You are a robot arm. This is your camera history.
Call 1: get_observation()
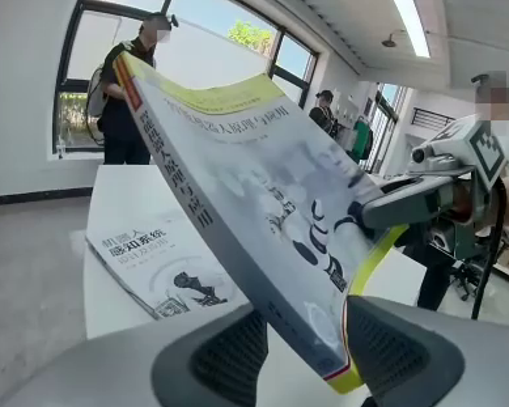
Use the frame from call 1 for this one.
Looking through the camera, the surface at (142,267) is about 0.8ft away.
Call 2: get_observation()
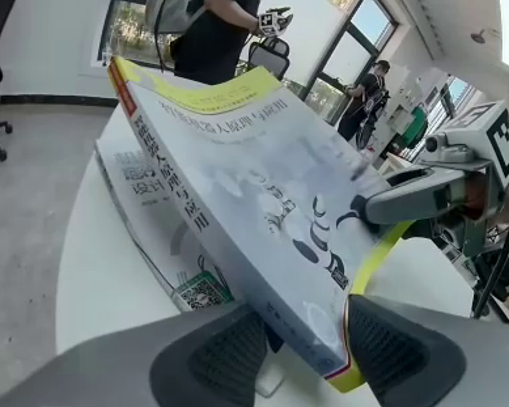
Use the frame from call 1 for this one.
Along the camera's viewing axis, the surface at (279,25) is 7.7ft out.
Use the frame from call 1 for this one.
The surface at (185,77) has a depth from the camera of 7.1ft.
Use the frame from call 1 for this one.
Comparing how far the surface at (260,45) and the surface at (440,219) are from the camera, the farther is the surface at (260,45).
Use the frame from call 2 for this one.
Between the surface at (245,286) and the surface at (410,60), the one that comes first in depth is the surface at (245,286).
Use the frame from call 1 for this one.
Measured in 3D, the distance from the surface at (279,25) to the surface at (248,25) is 1.8ft.
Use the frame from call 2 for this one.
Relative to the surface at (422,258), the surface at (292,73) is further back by 6.9ft.
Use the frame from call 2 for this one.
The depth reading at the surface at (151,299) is 0.4ft.
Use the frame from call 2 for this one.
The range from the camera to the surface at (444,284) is 0.8ft.
